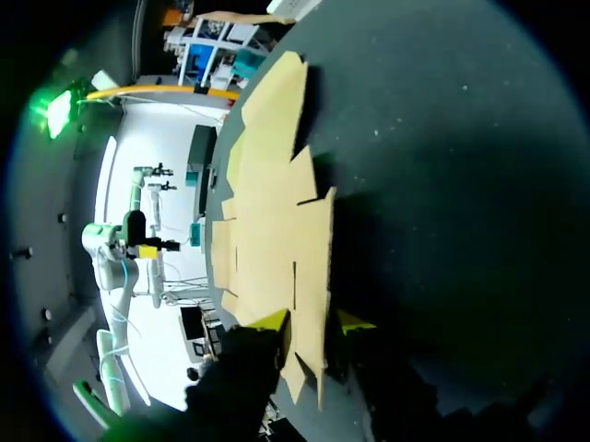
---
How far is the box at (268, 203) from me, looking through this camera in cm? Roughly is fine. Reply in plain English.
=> The depth at the box at (268, 203) is 20 cm.
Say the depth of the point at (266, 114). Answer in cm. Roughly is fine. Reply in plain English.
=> The range from the camera to the point at (266, 114) is 21 cm.
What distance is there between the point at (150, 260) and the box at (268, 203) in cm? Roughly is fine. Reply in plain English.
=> The straight-line distance between the point at (150, 260) and the box at (268, 203) is 166 cm.
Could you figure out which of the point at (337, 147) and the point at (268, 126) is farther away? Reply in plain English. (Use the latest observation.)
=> Of the point at (337, 147) and the point at (268, 126), the one sitting further away is the point at (268, 126).
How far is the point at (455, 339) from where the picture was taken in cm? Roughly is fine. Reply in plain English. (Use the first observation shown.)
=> The estimated depth of the point at (455, 339) from the camera is 6 cm.
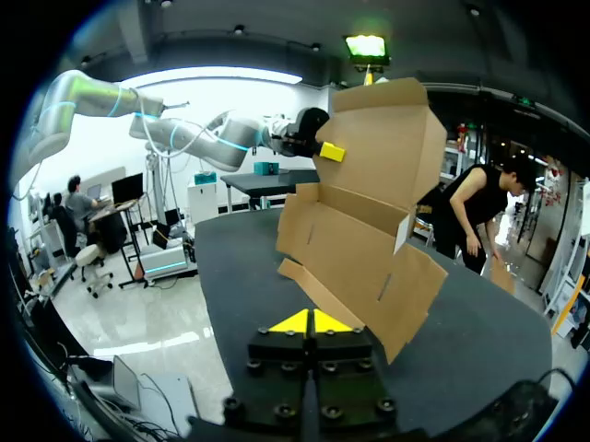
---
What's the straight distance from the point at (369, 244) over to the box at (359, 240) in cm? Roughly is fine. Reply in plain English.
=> The distance of the point at (369, 244) from the box at (359, 240) is about 2 cm.
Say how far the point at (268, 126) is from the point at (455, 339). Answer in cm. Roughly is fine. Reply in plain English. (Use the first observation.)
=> Between the point at (268, 126) and the point at (455, 339), the distance is 25 cm.
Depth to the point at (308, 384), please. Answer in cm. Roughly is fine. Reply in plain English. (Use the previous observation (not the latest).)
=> From where the picture was taken, the point at (308, 384) is about 15 cm away.
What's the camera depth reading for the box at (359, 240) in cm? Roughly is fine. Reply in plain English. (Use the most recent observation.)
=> Relative to the camera, the box at (359, 240) sits at a depth of 29 cm.
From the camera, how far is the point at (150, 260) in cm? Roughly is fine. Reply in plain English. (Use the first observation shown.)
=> From where the picture was taken, the point at (150, 260) is about 121 cm away.
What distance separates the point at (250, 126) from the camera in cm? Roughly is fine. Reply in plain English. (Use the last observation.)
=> The distance from the camera to the point at (250, 126) is 44 cm.
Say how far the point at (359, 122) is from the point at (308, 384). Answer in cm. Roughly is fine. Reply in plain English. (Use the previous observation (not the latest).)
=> The actual distance between the point at (359, 122) and the point at (308, 384) is close to 22 cm.
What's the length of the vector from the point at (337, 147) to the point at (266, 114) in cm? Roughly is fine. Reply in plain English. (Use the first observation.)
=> In the real scene, the point at (337, 147) and the point at (266, 114) are separated by 15 cm, point to point.
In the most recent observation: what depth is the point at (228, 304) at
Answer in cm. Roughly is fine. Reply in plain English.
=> The depth of the point at (228, 304) is 33 cm.
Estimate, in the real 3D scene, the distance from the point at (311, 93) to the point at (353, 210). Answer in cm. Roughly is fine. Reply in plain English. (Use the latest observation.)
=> In the real scene, the point at (311, 93) and the point at (353, 210) are separated by 388 cm, point to point.
